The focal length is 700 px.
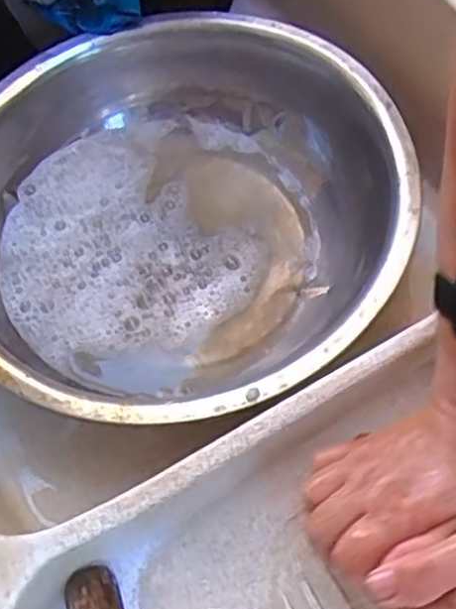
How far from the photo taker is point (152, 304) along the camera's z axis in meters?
0.635

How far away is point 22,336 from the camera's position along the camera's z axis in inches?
24.61

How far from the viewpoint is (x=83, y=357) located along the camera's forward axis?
1.998 ft

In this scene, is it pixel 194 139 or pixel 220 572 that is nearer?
pixel 220 572

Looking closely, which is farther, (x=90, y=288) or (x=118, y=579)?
(x=90, y=288)

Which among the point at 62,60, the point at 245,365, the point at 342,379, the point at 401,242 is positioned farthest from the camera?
the point at 62,60

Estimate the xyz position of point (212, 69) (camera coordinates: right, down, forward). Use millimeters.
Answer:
(-16, -234, 690)

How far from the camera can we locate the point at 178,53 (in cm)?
69.0

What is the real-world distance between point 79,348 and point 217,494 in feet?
0.659

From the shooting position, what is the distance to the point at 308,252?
0.664 meters

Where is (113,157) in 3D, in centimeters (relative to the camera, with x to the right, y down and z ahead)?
(-11.9, -15.3, 71.7)

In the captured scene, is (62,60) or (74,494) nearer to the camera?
(74,494)

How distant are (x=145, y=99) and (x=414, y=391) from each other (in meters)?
0.401

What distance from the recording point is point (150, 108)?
0.704 m

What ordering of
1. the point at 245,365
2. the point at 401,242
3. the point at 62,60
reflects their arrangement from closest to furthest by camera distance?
1. the point at 401,242
2. the point at 245,365
3. the point at 62,60

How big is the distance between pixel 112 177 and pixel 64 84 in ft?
0.329

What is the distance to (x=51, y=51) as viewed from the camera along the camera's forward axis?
66.8 cm

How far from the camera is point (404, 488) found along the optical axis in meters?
0.389

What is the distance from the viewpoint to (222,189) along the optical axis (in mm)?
706

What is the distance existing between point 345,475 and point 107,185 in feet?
1.342

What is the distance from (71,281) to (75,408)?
0.610ft

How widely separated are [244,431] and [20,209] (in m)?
0.360

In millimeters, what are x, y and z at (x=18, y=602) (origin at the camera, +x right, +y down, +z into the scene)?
(-123, 174, 413)
